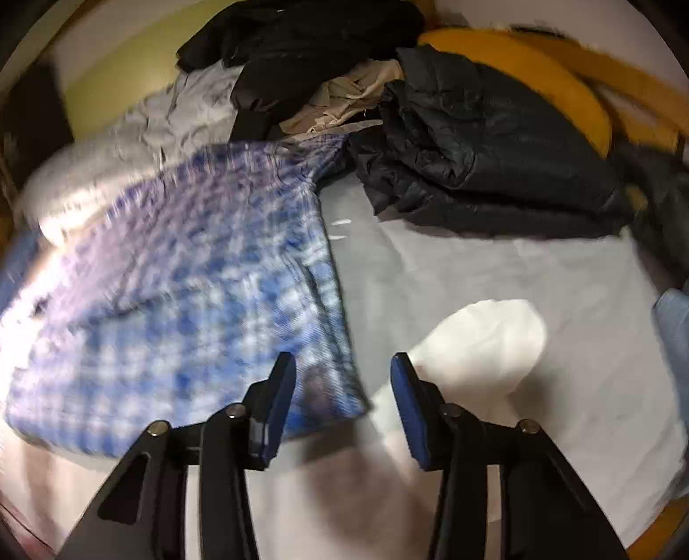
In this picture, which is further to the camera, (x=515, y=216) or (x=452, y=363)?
(x=515, y=216)

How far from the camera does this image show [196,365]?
0.172 metres

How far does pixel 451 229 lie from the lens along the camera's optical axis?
209mm

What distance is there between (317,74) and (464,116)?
1.422ft

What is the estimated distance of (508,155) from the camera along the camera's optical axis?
162 millimetres

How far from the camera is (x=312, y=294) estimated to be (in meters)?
0.186

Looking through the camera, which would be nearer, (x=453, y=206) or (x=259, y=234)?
(x=453, y=206)

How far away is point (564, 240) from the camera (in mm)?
191

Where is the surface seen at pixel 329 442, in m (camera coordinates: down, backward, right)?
(0.086, -0.127, -0.008)

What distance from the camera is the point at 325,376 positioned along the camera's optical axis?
0.478 ft

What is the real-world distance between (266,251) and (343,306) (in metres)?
0.100

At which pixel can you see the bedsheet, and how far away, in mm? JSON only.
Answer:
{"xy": [498, 291], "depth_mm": 171}

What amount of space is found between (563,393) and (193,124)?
34.54 inches

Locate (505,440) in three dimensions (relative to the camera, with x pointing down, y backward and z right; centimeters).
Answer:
(4.8, -6.2, 5.0)

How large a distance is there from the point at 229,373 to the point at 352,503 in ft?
0.372

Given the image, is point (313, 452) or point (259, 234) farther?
point (259, 234)

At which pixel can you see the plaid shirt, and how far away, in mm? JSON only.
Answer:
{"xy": [176, 273], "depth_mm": 249}

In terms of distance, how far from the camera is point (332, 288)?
0.194m

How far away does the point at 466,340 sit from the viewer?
0.490ft
